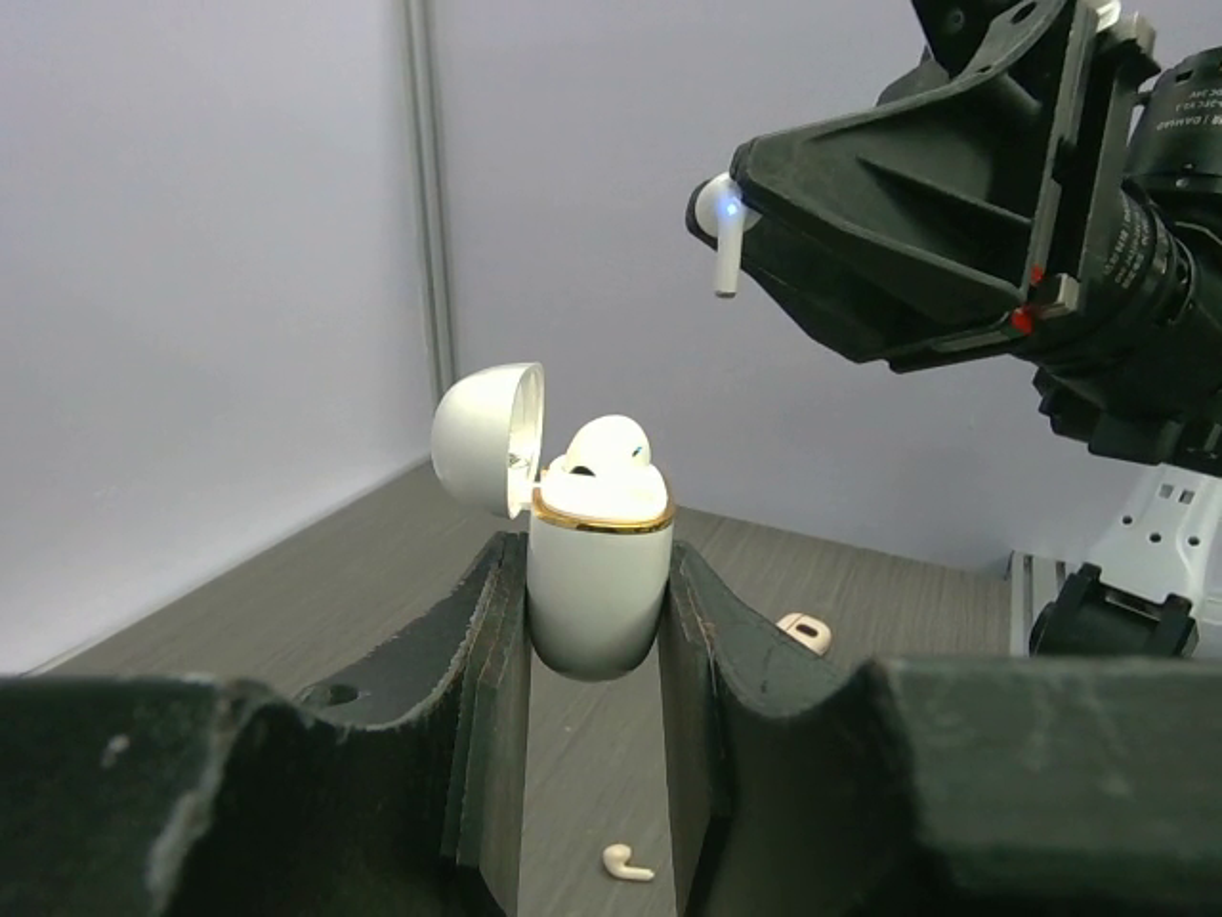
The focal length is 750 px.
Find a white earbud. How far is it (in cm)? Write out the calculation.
Pixel: (722, 214)
Endpoints: (717, 177), (740, 270)
Size in pixels = √((740 - 717)² + (270 - 177)²) = 96 px
Physical size ≈ 2.4 cm
Distance from the camera = focal length × physical size / size in pixels = 750 × 2.4 / 96 = 18.8 cm
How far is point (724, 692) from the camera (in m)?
0.07
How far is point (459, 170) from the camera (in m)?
0.91
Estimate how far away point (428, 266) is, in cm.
96.0
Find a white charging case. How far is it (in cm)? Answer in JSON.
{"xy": [600, 530], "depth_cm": 10.7}
